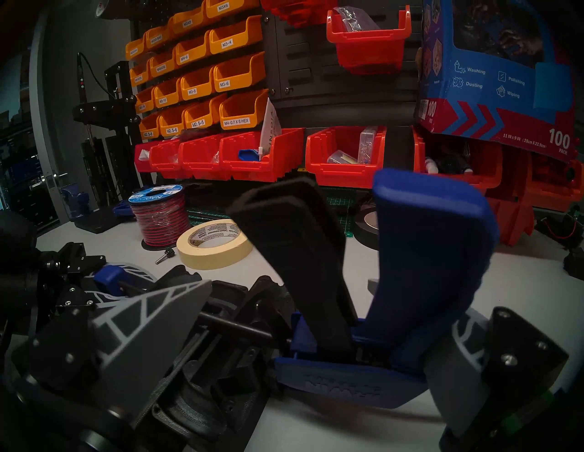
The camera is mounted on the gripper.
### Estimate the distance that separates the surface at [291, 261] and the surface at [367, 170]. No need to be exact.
approx. 25 cm

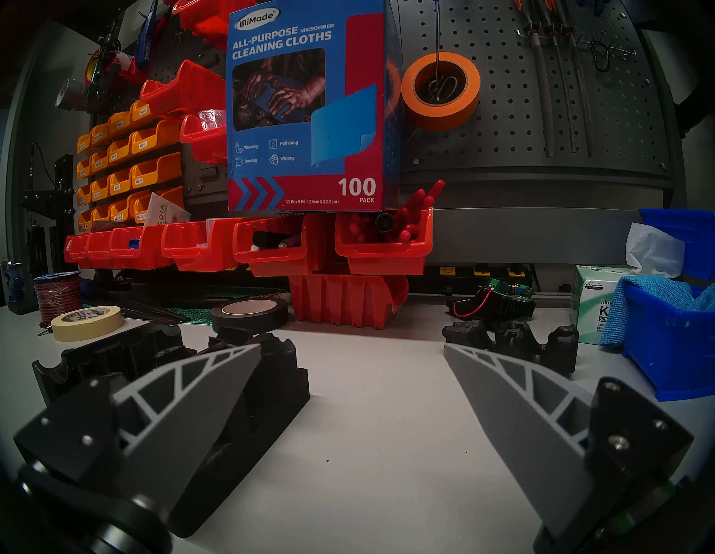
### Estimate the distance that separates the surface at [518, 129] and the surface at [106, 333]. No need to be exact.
approx. 69 cm

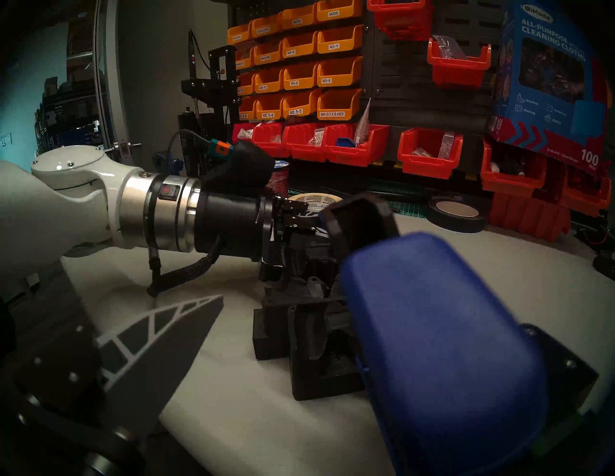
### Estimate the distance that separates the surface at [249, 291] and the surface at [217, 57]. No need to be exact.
approx. 66 cm

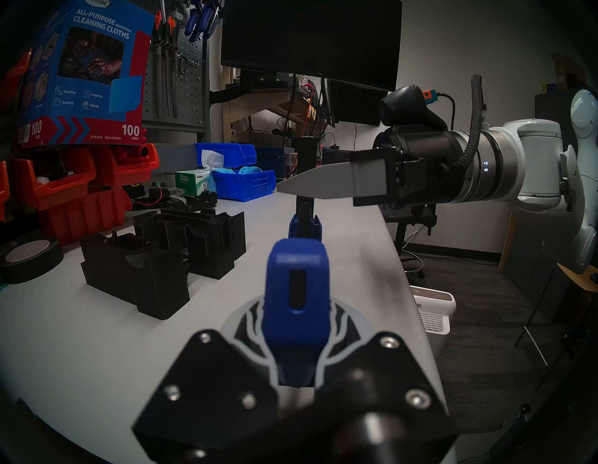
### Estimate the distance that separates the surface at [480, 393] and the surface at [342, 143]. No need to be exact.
approx. 232 cm

